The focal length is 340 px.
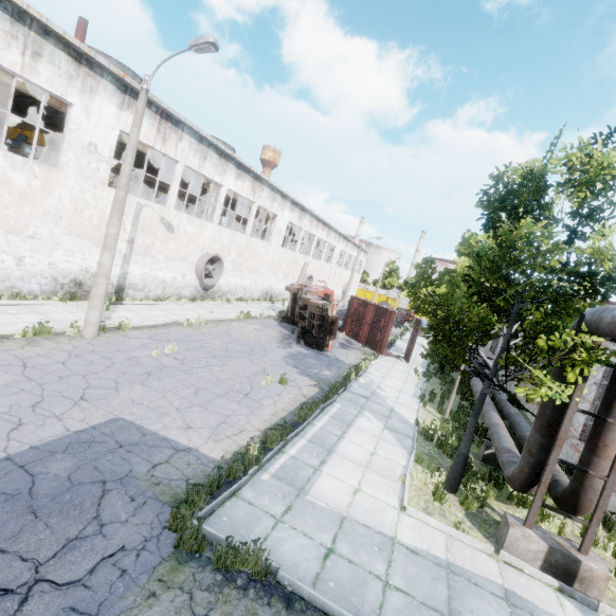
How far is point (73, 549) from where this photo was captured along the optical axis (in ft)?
15.6

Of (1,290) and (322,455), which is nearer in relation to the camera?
(322,455)

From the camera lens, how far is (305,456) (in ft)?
27.8

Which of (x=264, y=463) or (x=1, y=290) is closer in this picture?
(x=264, y=463)

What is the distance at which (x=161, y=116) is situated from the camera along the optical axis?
16.9 m

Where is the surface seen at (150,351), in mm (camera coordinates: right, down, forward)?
(-5626, 1563, 12383)

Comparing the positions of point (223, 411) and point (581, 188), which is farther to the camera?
point (223, 411)

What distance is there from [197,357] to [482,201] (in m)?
10.9

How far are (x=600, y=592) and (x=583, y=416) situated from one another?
25.6ft

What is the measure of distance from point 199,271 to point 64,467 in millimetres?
17349

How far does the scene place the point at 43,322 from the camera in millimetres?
12362

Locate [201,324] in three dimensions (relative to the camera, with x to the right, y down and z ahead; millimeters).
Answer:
(-5564, 843, 17994)

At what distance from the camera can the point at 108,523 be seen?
17.3 ft

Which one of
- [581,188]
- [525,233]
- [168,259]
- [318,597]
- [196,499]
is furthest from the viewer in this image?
[168,259]

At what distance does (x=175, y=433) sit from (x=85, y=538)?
303 centimetres

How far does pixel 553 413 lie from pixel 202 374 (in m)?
9.93

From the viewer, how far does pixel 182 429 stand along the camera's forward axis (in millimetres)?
8206

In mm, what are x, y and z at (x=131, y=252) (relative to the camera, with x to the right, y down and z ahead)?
(-9141, -2908, 17852)

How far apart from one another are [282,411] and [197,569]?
5727 mm

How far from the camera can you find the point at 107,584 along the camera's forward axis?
4.44 m

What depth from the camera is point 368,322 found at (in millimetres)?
24773

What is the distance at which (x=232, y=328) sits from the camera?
62.1ft

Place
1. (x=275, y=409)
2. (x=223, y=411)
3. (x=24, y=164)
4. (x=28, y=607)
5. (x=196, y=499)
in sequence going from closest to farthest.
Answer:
(x=28, y=607), (x=196, y=499), (x=223, y=411), (x=275, y=409), (x=24, y=164)
